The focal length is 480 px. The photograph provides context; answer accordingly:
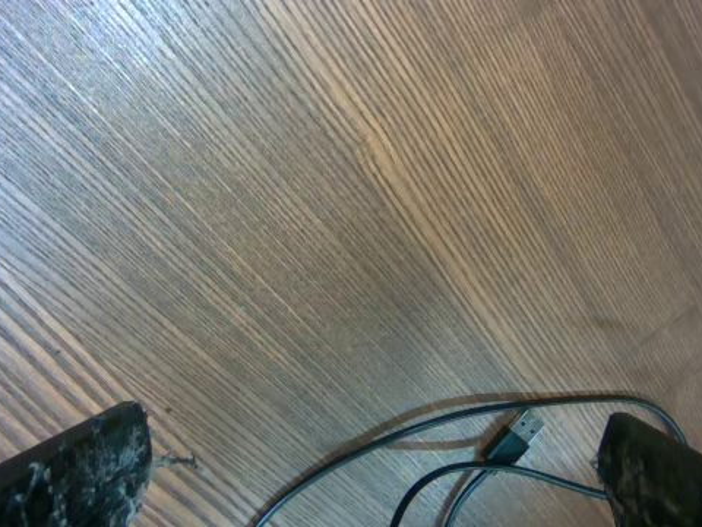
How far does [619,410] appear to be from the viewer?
23.5 centimetres

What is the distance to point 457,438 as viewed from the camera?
21.8 cm

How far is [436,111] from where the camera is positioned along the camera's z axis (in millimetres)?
184

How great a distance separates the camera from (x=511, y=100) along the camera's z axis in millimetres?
189

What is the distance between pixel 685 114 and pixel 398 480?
0.700 feet

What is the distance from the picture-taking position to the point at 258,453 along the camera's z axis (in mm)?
200

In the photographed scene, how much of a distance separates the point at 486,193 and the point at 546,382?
9.7cm

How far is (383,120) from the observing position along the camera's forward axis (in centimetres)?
18.1

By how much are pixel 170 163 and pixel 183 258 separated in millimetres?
34

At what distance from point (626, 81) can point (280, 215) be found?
15.9 cm

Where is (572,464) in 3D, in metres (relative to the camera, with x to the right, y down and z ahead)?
(0.114, 0.104, 0.236)

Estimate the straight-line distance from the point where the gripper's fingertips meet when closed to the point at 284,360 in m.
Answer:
0.104

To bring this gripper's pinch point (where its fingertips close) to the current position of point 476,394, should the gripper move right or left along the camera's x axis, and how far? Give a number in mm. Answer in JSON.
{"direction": "right", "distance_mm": 53}

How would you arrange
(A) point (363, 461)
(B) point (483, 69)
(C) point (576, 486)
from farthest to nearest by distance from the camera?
(C) point (576, 486), (A) point (363, 461), (B) point (483, 69)

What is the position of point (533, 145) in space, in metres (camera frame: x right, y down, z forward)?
(0.077, -0.050, 0.195)

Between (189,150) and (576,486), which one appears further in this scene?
(576,486)

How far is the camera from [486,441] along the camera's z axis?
22.2 cm

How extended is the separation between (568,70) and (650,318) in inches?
5.01

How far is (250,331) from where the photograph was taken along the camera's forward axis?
7.42 inches

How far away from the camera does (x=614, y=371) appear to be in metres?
0.229

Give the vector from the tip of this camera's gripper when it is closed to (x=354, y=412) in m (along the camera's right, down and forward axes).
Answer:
(-0.003, 0.030, 0.110)

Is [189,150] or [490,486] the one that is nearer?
[189,150]

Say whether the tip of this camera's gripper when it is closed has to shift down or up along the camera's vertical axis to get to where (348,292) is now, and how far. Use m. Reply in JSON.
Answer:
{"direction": "up", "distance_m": 0.022}

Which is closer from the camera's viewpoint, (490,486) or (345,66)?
(345,66)

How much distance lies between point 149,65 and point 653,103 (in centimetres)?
20.5

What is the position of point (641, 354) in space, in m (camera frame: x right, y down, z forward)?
(0.147, 0.046, 0.230)

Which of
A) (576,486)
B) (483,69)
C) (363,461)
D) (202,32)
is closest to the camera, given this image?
(202,32)
